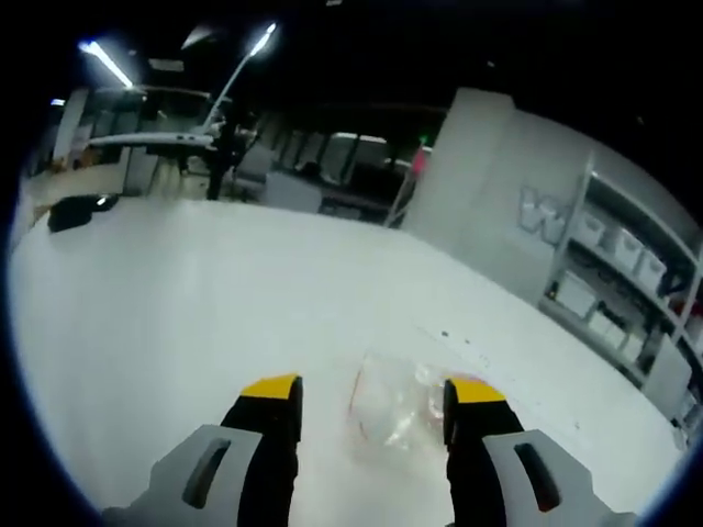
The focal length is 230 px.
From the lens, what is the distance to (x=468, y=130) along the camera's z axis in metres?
2.30

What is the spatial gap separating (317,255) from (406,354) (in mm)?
225

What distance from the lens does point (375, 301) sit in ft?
0.99

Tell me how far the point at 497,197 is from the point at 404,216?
119.7 centimetres

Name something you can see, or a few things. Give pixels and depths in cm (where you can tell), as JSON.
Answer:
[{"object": "clear resealable bag", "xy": [398, 408]}, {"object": "white table", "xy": [198, 318], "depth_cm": 14.8}]

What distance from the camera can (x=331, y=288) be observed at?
0.946 ft

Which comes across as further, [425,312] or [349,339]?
[425,312]

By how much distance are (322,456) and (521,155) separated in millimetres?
2903

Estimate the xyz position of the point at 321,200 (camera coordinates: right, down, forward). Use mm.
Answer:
(-393, -632, 1964)

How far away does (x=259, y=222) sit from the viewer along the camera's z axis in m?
0.42

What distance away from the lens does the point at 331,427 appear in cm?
11.9

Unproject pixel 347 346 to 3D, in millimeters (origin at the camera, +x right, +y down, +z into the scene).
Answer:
(-16, 66, 199)

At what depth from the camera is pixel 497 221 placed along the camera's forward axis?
219.0 centimetres

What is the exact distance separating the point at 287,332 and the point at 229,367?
65 mm

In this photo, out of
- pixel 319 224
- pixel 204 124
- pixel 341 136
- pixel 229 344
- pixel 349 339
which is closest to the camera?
pixel 229 344

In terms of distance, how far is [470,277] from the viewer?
70.2 centimetres

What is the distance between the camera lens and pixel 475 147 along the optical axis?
2278 millimetres

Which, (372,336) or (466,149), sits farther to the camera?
(466,149)
